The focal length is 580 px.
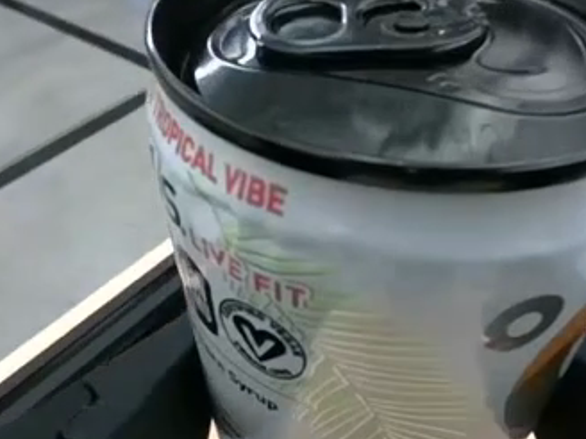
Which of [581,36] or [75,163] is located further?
[75,163]

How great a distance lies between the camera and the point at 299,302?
57mm

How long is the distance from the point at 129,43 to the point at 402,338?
89.70 inches

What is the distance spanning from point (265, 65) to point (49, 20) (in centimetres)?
262.1

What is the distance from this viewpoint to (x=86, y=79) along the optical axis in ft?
6.677

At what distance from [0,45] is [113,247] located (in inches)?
48.82

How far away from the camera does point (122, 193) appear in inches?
63.70

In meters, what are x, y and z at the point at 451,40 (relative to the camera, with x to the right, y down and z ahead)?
(0.018, -0.021, 0.067)

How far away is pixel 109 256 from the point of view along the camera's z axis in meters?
1.448

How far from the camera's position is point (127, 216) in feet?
5.096

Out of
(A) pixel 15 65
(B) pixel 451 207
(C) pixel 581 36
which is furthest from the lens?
(A) pixel 15 65

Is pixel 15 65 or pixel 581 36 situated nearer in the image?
pixel 581 36

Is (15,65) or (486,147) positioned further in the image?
(15,65)

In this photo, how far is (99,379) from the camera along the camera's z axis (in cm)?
7.6

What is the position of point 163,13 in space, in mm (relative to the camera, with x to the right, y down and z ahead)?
(-15, -24, 67)

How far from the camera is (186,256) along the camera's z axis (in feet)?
0.213

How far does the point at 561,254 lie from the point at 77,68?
2.250m

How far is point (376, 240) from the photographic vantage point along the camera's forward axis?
0.050m

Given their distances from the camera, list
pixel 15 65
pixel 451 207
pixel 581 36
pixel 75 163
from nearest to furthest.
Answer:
pixel 451 207 → pixel 581 36 → pixel 75 163 → pixel 15 65

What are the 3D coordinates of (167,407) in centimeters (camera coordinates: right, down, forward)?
(-1.7, 2.5, 7.6)

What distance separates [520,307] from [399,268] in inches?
0.55

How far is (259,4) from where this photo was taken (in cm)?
7.6

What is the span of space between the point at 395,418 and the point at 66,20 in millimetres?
2533
